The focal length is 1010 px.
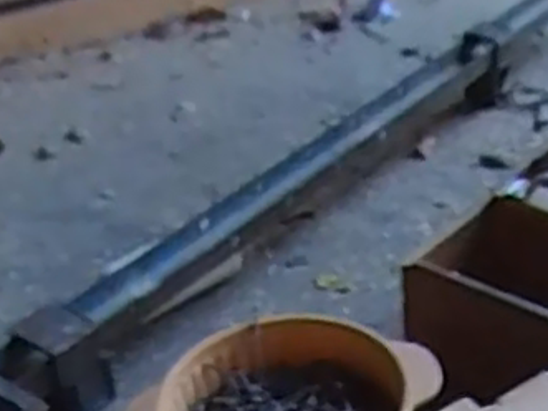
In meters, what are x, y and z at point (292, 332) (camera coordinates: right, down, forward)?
(0.017, 0.117, 0.941)

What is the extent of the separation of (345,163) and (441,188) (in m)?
0.137

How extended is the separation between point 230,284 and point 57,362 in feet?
0.900

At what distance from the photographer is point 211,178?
145.1cm

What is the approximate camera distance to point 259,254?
1210 millimetres

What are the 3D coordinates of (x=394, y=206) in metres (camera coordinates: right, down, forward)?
(0.158, 0.001, 1.319)

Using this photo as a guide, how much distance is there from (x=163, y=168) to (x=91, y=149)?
0.453 ft

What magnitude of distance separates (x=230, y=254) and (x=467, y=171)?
0.415 m

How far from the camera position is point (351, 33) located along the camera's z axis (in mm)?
1886

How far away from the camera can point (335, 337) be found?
922 millimetres

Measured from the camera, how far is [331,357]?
930 mm

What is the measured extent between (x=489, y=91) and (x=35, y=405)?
86.5cm

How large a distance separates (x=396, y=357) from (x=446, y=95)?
2.215 feet

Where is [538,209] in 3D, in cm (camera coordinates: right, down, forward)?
(26.9, 0.3, 100.8)

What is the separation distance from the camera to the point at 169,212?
4.411 feet

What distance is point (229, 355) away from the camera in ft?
3.127

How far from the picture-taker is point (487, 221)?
1011mm

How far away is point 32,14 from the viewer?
6.684 ft

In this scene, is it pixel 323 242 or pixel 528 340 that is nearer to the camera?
pixel 528 340
